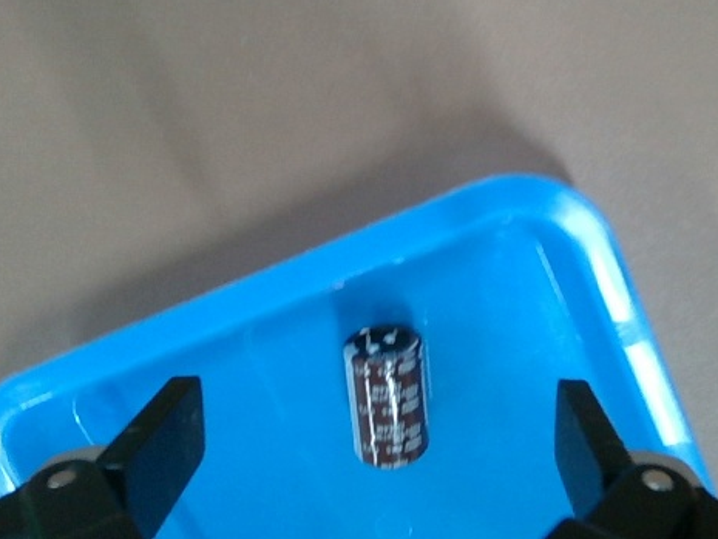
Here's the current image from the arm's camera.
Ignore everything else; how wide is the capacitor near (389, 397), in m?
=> 0.029 metres
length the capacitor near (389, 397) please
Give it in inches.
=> 2.1 inches
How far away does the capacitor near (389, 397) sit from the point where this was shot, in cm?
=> 21.9 centimetres
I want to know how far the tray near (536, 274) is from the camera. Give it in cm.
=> 23.4 centimetres
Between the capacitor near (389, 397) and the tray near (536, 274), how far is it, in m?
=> 0.073 metres
